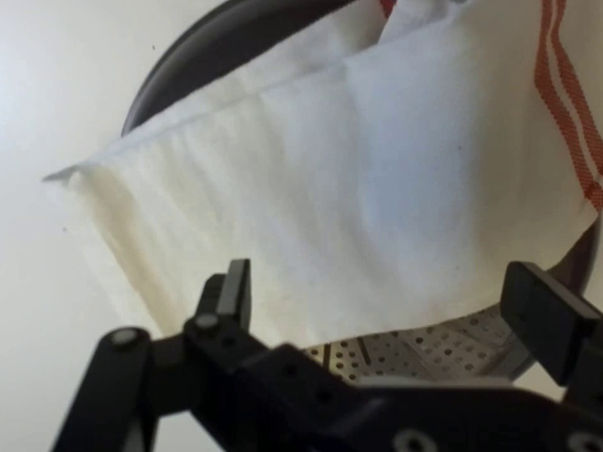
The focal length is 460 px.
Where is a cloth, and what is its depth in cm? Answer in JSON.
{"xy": [414, 167], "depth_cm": 20.5}
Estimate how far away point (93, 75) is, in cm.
30.3
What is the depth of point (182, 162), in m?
0.24
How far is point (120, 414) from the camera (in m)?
0.08
